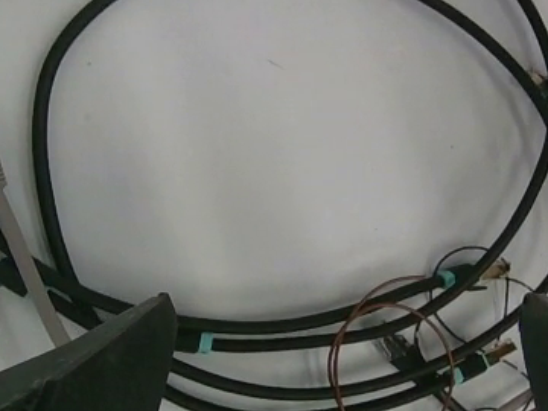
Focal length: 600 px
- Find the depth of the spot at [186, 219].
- 11.0 in
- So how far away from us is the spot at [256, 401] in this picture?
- 11.0 in
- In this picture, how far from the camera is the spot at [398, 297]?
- 11.6 in
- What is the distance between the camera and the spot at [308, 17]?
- 11.9 in
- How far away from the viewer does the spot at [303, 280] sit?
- 11.4 in
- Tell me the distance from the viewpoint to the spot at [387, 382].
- 11.1 in
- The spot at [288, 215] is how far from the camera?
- 11.5 in
